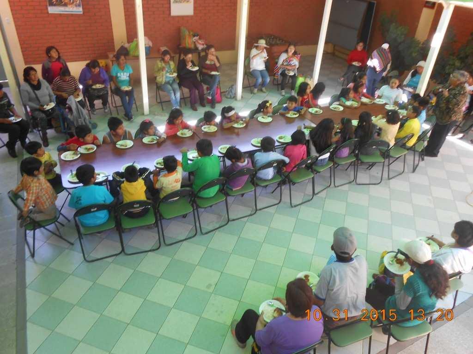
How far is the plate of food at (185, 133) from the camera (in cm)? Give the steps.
Edges: (176, 133), (193, 133)
True size ≈ 26.4 cm
Size in pixels = 193 - 176 = 17 px
Focal length ≈ 360 px
Distance from the camera = focal length × true size / size in pixels = 360 × 26.4 / 17 = 559.1 cm
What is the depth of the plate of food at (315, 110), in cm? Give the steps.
Edges: (308, 111), (322, 111)
True size ≈ 27.7 cm
Size in pixels = 322 - 308 = 14 px
Distance from the camera = focal length × true size / size in pixels = 360 × 27.7 / 14 = 712.3 cm
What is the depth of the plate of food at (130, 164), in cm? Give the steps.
Edges: (121, 169), (140, 166)
True size ≈ 26.2 cm
Size in pixels = √((140 - 121)² + (169 - 166)²) = 19 px
Distance from the camera = focal length × true size / size in pixels = 360 × 26.2 / 19 = 496.4 cm
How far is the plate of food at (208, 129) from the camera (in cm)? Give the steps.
Edges: (200, 128), (217, 128)
True size ≈ 27.8 cm
Size in pixels = 217 - 200 = 17 px
Distance from the camera = focal length × true size / size in pixels = 360 × 27.8 / 17 = 588.7 cm
